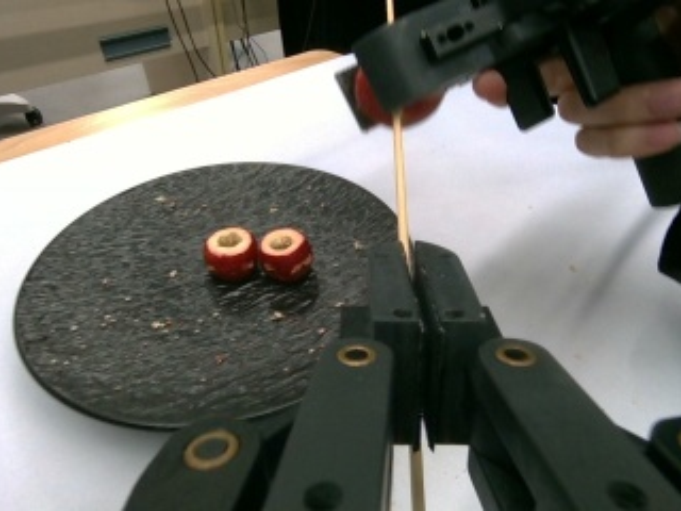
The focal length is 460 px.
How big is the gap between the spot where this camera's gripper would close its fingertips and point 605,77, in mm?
110

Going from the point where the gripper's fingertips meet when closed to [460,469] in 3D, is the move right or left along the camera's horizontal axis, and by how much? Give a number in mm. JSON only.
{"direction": "right", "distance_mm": 36}

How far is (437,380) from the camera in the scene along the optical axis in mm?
78

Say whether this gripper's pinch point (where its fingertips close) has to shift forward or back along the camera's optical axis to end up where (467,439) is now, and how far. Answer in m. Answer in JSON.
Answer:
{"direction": "back", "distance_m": 0.033}

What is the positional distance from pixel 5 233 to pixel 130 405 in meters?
0.200

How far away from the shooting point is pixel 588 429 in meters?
0.054

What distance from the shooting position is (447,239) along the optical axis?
31.1 cm

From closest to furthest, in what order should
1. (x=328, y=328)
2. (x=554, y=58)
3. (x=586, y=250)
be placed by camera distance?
(x=554, y=58) → (x=328, y=328) → (x=586, y=250)

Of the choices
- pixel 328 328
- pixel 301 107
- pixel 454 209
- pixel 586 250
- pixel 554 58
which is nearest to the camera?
pixel 554 58

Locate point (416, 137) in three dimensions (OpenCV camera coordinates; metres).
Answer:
(0.071, -0.110, 0.426)

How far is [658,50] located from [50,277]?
30.0cm

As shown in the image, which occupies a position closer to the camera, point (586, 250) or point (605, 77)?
point (605, 77)

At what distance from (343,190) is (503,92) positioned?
0.147 meters

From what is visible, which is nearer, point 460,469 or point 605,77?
point 605,77

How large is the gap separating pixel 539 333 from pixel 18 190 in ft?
1.233

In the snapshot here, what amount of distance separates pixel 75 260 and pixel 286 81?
0.341 metres

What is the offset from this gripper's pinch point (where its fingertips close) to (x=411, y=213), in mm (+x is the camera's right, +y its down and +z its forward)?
(37, -38, 220)

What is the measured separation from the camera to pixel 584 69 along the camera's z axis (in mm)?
151

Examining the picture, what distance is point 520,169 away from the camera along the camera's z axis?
38.0 cm

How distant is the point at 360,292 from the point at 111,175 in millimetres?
237

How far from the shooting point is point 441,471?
0.631 feet

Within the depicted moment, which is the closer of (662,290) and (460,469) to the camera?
(460,469)

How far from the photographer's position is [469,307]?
80 millimetres

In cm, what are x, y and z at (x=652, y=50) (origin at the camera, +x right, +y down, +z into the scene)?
(11.9, -7.9, 17.0)

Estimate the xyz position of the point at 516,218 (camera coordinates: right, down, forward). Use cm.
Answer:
(12.7, -2.7, 32.8)

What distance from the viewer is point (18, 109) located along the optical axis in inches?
65.04

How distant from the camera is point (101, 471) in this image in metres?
0.194
